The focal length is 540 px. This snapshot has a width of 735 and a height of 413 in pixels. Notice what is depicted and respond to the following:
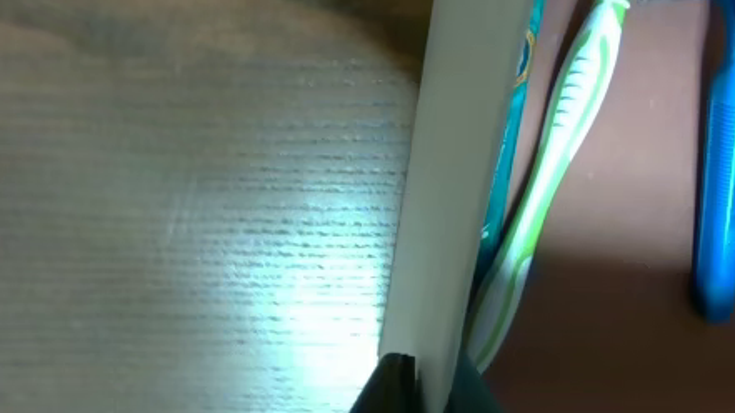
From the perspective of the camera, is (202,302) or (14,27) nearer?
(14,27)

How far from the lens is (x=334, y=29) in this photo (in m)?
0.14

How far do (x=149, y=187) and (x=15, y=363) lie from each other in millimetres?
78

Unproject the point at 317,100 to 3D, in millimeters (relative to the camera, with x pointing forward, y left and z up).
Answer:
(150, 13, 29)

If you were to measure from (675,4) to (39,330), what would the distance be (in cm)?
21.1

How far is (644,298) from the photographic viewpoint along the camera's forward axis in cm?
17.3

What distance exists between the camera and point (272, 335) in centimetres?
18.0

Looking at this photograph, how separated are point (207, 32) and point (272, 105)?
2.5 centimetres

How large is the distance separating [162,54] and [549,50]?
0.10 m

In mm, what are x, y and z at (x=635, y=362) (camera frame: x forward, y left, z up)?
(182, -93, -54)

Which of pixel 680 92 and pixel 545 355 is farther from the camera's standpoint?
pixel 545 355

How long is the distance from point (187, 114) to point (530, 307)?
119mm

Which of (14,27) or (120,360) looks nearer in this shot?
(14,27)

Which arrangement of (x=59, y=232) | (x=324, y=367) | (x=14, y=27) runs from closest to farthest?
1. (x=14, y=27)
2. (x=59, y=232)
3. (x=324, y=367)

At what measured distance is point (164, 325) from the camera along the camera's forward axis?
17.8 cm

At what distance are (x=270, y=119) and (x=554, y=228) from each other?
9.0cm

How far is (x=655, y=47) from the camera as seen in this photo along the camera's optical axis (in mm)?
142

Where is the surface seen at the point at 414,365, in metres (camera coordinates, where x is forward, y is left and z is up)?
(0.093, -0.008, -0.027)

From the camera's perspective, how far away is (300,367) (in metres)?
0.18

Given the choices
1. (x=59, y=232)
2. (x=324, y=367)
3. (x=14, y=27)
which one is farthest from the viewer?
(x=324, y=367)

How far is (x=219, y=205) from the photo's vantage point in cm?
16.2

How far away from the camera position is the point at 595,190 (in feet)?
0.52

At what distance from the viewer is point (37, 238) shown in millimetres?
165
